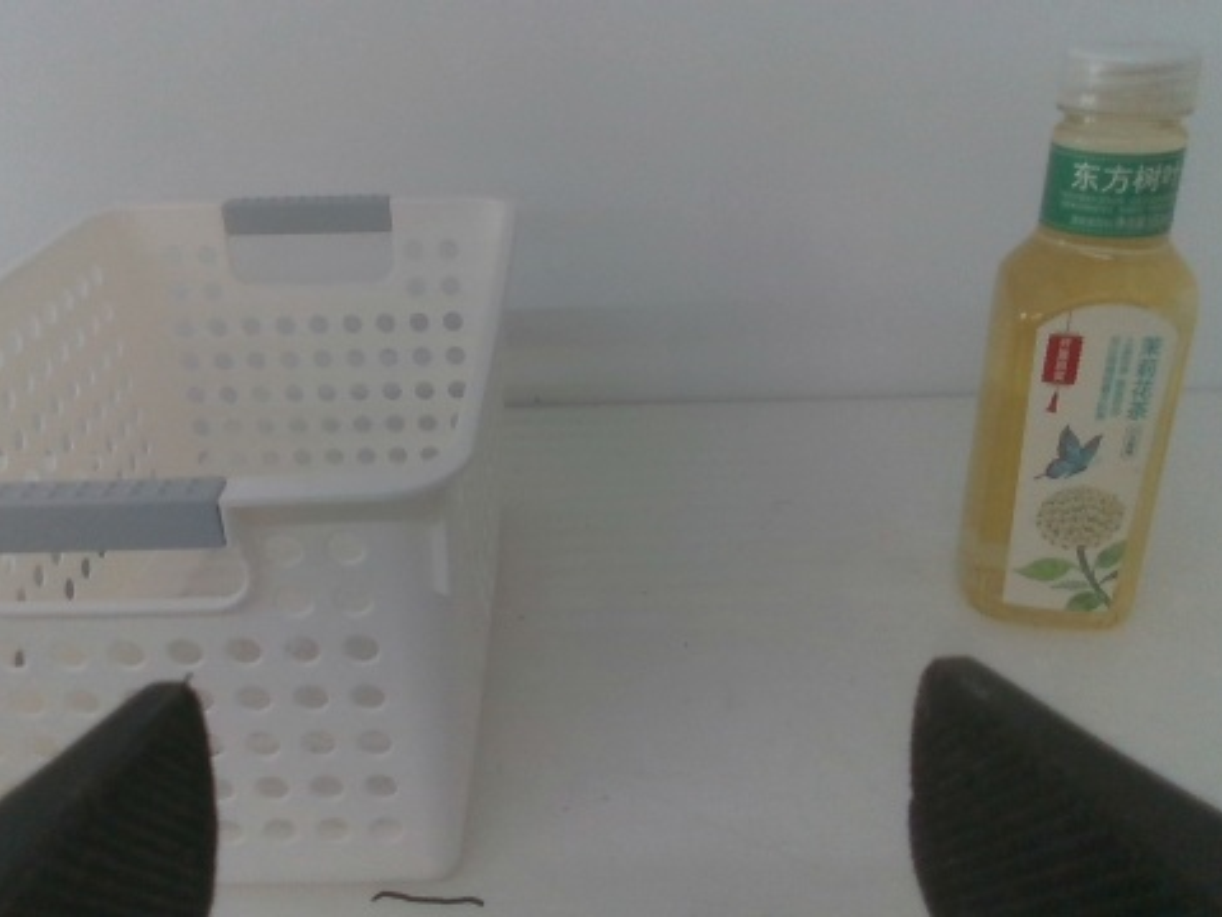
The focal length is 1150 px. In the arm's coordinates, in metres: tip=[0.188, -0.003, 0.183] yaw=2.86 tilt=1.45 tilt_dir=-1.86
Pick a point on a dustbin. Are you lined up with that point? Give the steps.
Dustbin: pixel (92, 510)
Spot straight below the gripper: below the picture
Error right in the picture ≈ -0.096 m
Error up in the picture ≈ 0.125 m
Picture right, in the arm's axes = (cos(yaw), sin(yaw)) = (cos(2.86), sin(2.86)) = (-0.961, 0.278)
Picture up, in the arm's axes = (-sin(yaw), cos(yaw)) = (-0.278, -0.961)
Move = error right × picture right + error up × picture up = -0.096 × (-0.961, 0.278) + 0.125 × (-0.278, -0.961) = (0.058, -0.147) m
New position = tip + move = (0.188, -0.003) + (0.058, -0.147) = (0.246, -0.150) m
Distance to move = √(0.058² + (-0.147)²) = 0.158 m
Lined up (within 0.02 m)? 0.158 ≥ 0.02, so no
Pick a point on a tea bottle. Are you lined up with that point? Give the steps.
Tea bottle: pixel (1088, 357)
Spot straight below the gripper: below the picture
Error right in the picture ≈ 0.187 m
Error up in the picture ≈ 0.265 m
Picture right, in the arm's axes = (cos(yaw), sin(yaw)) = (cos(2.86), sin(2.86)) = (-0.961, 0.278)
Picture up, in the arm's axes = (-sin(yaw), cos(yaw)) = (-0.278, -0.961)
Move = error right × picture right + error up × picture up = 0.187 × (-0.961, 0.278) + 0.265 × (-0.278, -0.961) = (-0.253, -0.203) m
New position = tip + move = (0.188, -0.003) + (-0.253, -0.203) = (-0.065, -0.206) m
Distance to move = √((-0.253)² + (-0.203)²) = 0.324 m
Lined up (within 0.02 m)? 0.324 ≥ 0.02, so no
